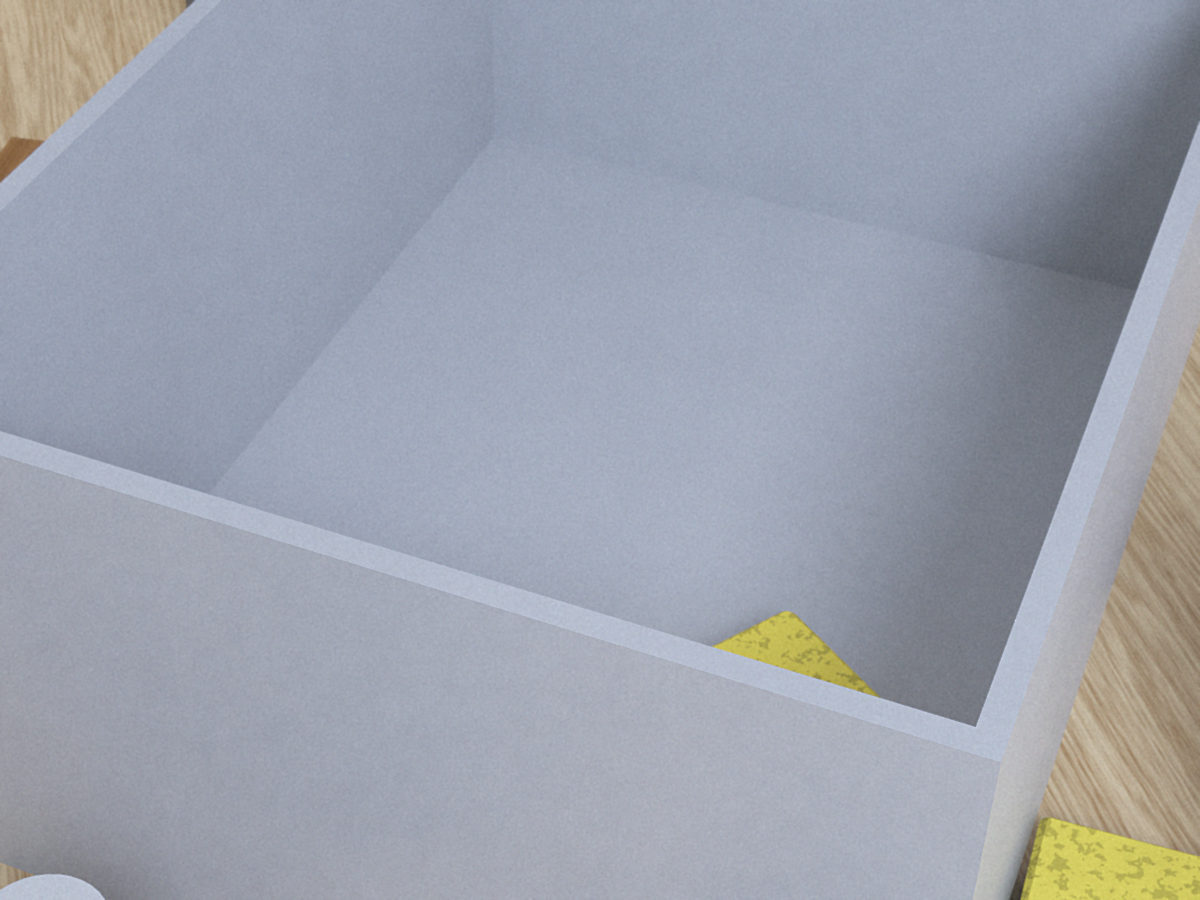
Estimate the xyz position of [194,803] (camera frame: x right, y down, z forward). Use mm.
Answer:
(-106, 92, 573)

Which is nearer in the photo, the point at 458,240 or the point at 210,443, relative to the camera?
the point at 210,443

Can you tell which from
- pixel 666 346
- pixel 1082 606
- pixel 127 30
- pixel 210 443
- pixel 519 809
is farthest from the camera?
pixel 127 30

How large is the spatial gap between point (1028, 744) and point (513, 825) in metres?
0.123

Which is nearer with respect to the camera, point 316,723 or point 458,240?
point 316,723

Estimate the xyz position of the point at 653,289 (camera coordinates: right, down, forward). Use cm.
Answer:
(2.0, -6.1, 83.3)

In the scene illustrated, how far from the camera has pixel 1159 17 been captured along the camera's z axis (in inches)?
29.99

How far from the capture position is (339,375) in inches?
31.21

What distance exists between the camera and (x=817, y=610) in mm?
708

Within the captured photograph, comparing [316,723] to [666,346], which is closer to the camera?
[316,723]

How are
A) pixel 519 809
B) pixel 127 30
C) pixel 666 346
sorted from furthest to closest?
pixel 127 30 > pixel 666 346 > pixel 519 809

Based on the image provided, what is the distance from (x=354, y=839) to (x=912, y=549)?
0.819 feet

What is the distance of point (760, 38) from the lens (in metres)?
0.830

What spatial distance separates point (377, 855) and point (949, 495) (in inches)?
10.86

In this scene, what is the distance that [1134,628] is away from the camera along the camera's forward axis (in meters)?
0.708

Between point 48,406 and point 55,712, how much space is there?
10.2 centimetres

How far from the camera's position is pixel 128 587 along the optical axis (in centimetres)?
52.4

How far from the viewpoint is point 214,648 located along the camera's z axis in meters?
0.526

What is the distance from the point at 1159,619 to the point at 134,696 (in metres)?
0.338

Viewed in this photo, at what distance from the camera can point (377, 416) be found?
0.776 metres

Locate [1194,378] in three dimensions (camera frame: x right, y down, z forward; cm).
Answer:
(21.7, -2.6, 80.2)

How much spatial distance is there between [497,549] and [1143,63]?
28.6 centimetres

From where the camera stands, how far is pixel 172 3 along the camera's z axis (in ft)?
3.248
